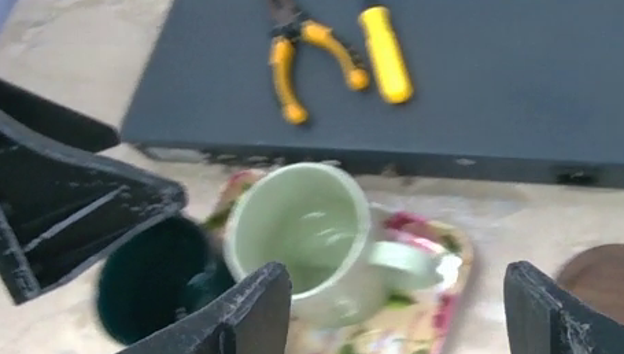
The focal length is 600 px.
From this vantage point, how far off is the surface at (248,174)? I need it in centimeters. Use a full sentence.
The surface at (248,174) appears at a camera distance of 49.0 cm.
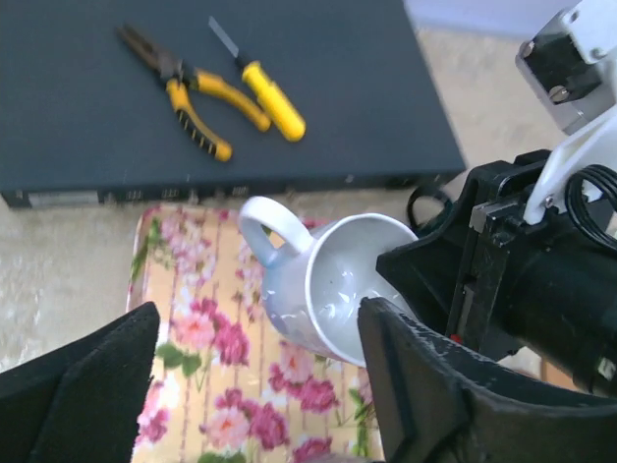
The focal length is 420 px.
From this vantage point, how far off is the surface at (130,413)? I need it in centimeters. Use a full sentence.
The surface at (130,413) appears at a camera distance of 11.3 cm.
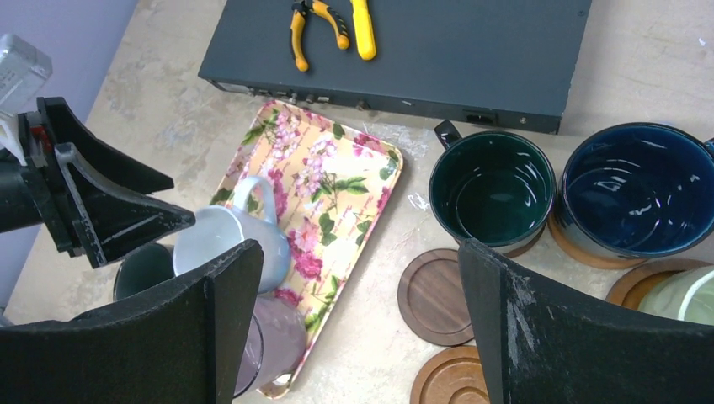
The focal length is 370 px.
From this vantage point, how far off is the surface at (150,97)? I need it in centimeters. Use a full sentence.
The surface at (150,97) appears at a camera distance of 58.0 cm.
